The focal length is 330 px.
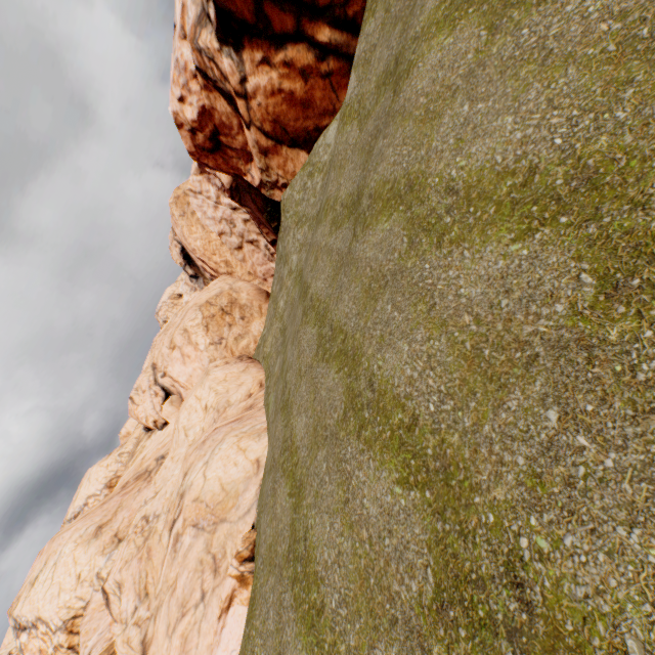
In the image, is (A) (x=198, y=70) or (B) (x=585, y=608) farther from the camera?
(A) (x=198, y=70)

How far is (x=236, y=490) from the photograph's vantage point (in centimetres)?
1216

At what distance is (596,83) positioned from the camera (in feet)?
10.3

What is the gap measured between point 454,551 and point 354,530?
5.97 ft

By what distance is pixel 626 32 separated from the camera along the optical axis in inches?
118

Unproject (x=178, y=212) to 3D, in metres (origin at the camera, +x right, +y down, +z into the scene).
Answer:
(-29.81, -23.05, 65.56)

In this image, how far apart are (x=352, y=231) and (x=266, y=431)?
972cm

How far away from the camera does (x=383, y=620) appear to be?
3623 millimetres

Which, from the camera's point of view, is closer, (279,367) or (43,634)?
(279,367)

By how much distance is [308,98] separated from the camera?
61.9ft

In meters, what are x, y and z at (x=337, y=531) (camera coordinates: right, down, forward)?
(0.14, 3.02, 4.85)

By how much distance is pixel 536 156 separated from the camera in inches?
138

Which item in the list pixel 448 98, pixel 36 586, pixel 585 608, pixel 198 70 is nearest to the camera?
pixel 585 608

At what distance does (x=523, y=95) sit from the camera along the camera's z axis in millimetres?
3895

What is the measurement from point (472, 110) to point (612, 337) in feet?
12.9

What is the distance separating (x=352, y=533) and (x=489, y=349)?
3166 millimetres

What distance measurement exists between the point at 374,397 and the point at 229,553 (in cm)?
934

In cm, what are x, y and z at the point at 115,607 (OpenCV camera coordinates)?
(-965, 1271, 1488)

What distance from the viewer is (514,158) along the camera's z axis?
3.79 meters

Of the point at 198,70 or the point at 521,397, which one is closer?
the point at 521,397

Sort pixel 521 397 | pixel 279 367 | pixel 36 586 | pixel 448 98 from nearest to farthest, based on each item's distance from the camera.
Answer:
pixel 521 397
pixel 448 98
pixel 279 367
pixel 36 586

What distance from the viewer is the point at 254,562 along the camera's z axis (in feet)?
29.0

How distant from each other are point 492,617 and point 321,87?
22.1 m
